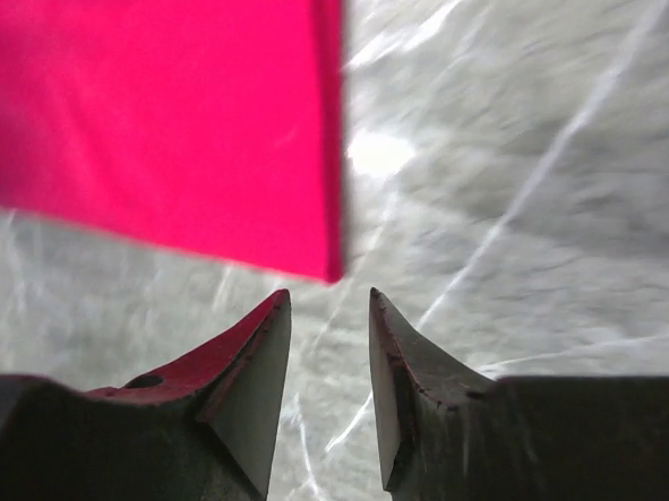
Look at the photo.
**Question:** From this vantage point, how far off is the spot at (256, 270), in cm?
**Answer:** approx. 24.3 cm

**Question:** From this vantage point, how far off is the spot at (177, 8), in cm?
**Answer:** approx. 17.9 cm

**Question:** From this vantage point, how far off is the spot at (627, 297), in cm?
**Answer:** approx. 16.6 cm

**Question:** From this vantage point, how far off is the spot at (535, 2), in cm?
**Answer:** approx. 13.6 cm

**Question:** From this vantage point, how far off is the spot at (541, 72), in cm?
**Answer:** approx. 14.4 cm

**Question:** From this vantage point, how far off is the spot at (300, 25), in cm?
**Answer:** approx. 16.4 cm

